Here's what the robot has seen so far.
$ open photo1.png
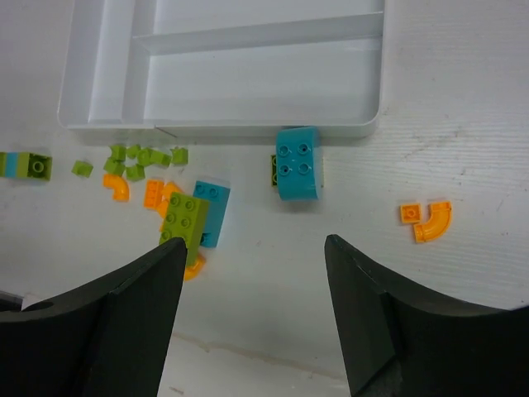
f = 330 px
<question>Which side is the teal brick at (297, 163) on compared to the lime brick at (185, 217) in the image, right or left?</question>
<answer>Right</answer>
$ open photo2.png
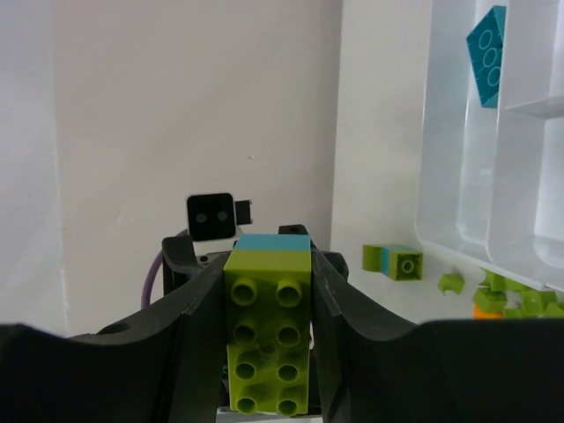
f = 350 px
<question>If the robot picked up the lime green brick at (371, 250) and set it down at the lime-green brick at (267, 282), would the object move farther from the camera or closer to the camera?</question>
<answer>Closer</answer>
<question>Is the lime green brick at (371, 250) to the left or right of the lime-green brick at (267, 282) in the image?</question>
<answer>Right</answer>
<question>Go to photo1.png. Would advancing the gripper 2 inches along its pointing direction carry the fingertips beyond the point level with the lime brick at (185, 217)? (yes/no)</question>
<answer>No</answer>
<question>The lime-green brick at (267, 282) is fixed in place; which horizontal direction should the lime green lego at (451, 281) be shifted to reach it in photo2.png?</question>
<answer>Left</answer>
